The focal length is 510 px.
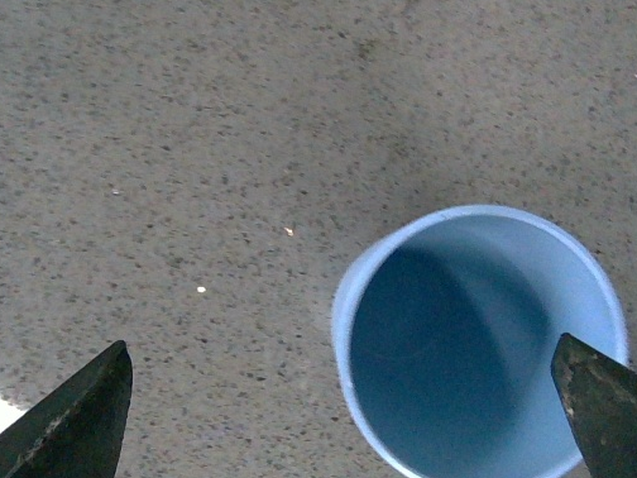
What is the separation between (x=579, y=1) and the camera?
0.856 ft

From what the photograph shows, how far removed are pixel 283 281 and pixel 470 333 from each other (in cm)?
8.6

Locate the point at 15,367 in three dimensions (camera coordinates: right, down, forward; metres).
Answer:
(-0.137, 0.058, 0.218)

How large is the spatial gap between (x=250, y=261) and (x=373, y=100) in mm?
97

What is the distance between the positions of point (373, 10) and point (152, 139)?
0.12m

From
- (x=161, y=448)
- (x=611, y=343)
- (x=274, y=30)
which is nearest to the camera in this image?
(x=611, y=343)

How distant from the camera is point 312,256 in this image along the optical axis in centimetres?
23.6

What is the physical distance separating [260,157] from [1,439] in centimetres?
18.2

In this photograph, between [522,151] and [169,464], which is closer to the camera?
[169,464]

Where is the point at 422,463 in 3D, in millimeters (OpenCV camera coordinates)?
(29, 62, 140)

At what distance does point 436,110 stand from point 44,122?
186 mm

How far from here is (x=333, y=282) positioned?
0.24 metres

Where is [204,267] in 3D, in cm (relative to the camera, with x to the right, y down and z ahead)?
(-5.3, 1.3, 23.0)

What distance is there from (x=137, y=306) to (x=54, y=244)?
0.05 metres

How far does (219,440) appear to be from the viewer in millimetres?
225

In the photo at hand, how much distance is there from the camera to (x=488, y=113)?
251mm

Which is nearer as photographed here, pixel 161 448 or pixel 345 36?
pixel 161 448

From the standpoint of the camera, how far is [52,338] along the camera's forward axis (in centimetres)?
22.0

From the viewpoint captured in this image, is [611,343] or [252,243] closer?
[611,343]

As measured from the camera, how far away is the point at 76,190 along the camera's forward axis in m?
0.23

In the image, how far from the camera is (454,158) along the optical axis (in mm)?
247

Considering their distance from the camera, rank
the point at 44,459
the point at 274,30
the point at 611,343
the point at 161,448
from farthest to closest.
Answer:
the point at 274,30 → the point at 161,448 → the point at 611,343 → the point at 44,459

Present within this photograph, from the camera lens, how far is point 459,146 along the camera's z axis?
24.8cm
